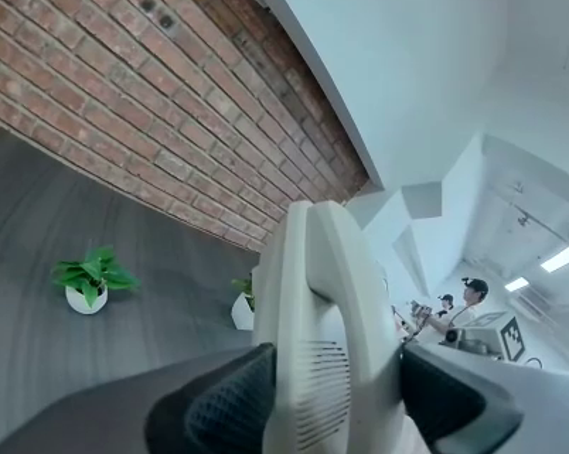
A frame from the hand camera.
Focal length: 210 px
Input: Checking: how far is pixel [522, 184] from my camera right now? Tell me briefly.
Output: The distance from the camera to pixel [522, 184] is 61.1 inches.
Input: Quick one: depth of pixel [483, 229]? Tell me briefly.
Output: From the lens, pixel [483, 229] is about 115.1 inches away.
Input: Estimate how far from the lens pixel [404, 166] is. Tell me briefly.
Output: The camera is separated from pixel [404, 166] by 38.6 inches.
Input: What's the depth to pixel [220, 185]? Tell me briefly.
Output: Relative to the camera, pixel [220, 185] sits at a depth of 29.9 inches.
Input: depth check: pixel [493, 218] beyond pixel [275, 393]? Return a boolean.
Output: true
Input: How far does pixel [191, 132] lie from the point of view of this shot? Tell me briefly.
Output: The depth of pixel [191, 132] is 24.4 inches.
